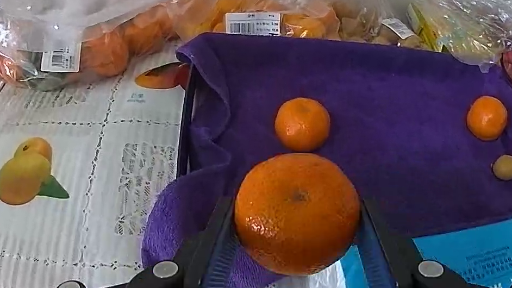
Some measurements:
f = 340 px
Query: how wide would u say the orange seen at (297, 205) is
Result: around 40 mm
